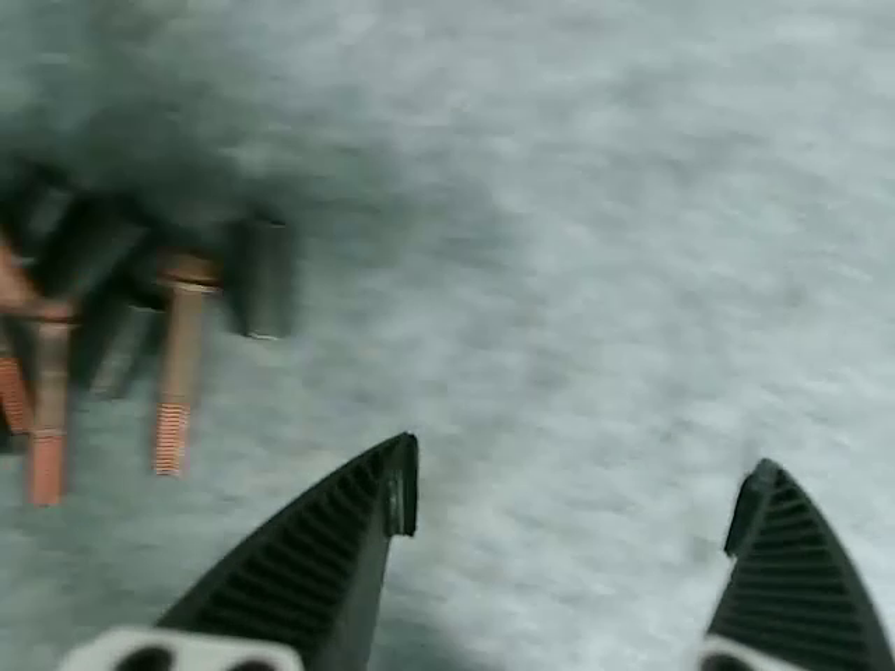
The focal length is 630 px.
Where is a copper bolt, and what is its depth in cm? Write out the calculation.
Location: (188, 276)
Opposite edges: (180, 471), (189, 256)
Span in the image = sqrt((189 - 180)^2 + (471 - 256)^2) = 215 px
Real span: about 6.9 cm
Distance = focal length * real span / span in the image = 630 * 6.9 / 215 = 20.2 cm
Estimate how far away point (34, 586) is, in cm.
21.5
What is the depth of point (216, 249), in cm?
19.3
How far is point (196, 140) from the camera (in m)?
0.189
